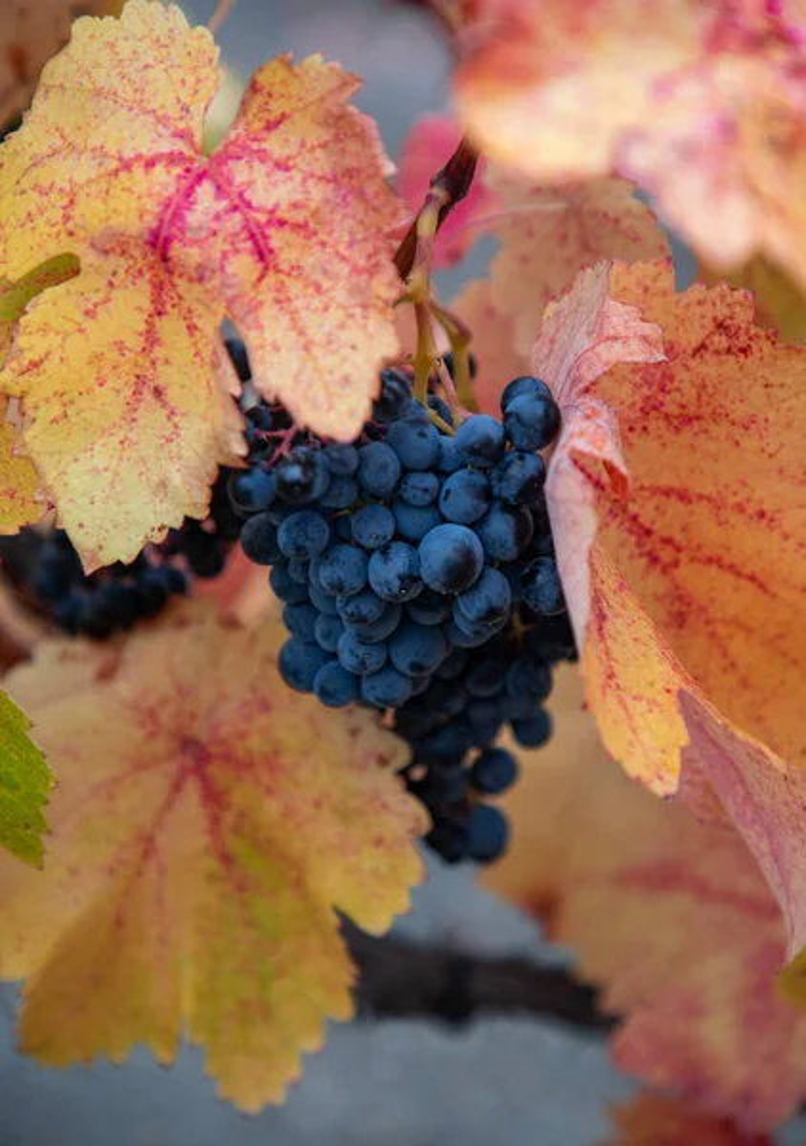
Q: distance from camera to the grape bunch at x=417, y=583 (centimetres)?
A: About 41 centimetres.
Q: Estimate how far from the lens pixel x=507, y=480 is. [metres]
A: About 0.40 metres.
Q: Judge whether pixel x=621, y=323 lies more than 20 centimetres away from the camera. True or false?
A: True.
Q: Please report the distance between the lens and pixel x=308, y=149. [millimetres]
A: About 396 millimetres.
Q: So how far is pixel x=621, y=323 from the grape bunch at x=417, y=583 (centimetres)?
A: About 7 centimetres.
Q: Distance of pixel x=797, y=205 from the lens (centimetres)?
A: About 36 centimetres.
